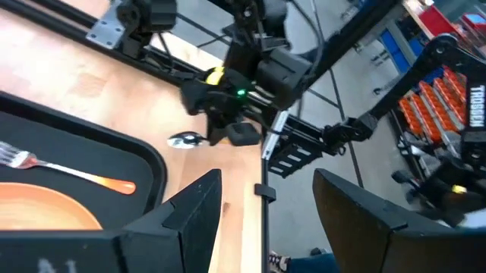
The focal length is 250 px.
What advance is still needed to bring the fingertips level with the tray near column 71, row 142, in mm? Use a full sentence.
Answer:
The gripper's remaining advance to be level with the tray near column 71, row 142 is 269 millimeters.
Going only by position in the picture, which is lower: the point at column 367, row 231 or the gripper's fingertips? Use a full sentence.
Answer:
In the picture, the point at column 367, row 231 appears lower than the gripper's fingertips.
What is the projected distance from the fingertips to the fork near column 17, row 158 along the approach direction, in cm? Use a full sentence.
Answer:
Along the tool axis, the fork near column 17, row 158 sits beyond the tool tip by 21.3 centimeters.
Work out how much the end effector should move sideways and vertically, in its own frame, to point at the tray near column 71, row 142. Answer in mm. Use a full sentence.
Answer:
The alignment correction needed for the tray near column 71, row 142 in the gripper's frame is 290 millimeters to the left and 84 millimeters down.
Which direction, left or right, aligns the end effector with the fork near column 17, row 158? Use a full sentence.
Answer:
Relative to the end effector, the fork near column 17, row 158 falls on the left.
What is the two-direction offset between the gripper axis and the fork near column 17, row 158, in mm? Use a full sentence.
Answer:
In the gripper frame, pointing the fingers straight at the fork near column 17, row 158 calls for a shift of 329 millimeters to the left and 87 millimeters down.
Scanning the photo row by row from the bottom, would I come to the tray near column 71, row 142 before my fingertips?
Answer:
No.
